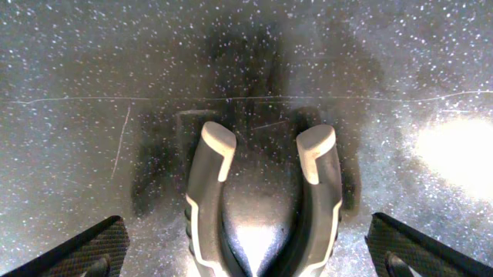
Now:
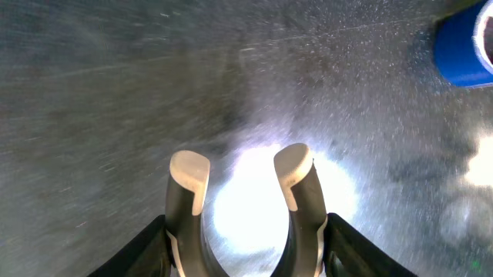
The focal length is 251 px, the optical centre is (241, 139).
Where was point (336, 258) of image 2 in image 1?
on the gripper
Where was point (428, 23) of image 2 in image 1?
out of view
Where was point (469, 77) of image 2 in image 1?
out of view
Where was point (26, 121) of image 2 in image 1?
out of view
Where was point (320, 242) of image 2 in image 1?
moved
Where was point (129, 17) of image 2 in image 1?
out of view
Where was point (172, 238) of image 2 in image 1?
on the gripper
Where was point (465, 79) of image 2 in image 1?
out of view
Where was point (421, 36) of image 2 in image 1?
out of view
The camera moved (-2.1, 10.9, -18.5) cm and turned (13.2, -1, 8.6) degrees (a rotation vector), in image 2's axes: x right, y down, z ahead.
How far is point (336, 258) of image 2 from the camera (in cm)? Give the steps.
Same point in image 1: it moves with the camera, so can't triangulate
Depth ≈ 8.7 cm
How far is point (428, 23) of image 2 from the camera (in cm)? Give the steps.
Same point in image 1: out of view, so can't triangulate
Depth ≈ 28.0 cm
